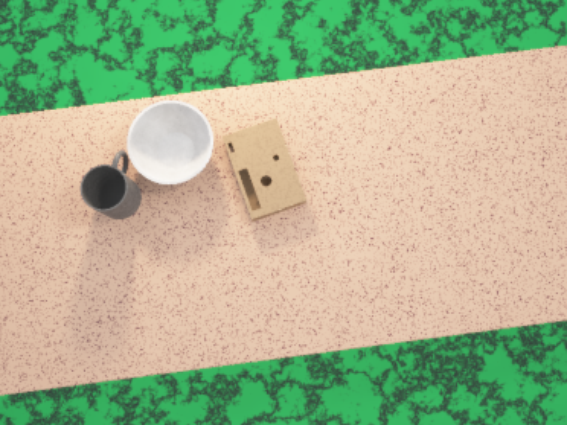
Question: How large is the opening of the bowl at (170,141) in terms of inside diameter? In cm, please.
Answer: around 14.0 cm

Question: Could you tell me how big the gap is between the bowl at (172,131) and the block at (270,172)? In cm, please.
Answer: around 2.2 cm

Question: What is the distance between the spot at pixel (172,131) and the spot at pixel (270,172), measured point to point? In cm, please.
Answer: around 19.9 cm

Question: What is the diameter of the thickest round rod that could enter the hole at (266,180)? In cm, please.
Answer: around 2.0 cm

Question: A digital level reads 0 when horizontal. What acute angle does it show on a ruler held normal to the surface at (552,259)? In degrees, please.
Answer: around 90°

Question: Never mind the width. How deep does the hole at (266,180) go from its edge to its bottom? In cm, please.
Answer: around 2.6 cm

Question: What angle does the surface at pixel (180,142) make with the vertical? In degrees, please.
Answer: around 89°

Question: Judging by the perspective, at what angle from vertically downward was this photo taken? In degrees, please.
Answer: around 9°

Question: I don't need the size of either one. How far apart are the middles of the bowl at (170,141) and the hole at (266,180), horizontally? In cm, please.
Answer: around 17.7 cm

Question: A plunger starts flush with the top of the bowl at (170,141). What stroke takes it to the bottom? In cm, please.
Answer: around 5.8 cm

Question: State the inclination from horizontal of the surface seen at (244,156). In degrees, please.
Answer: around 0°

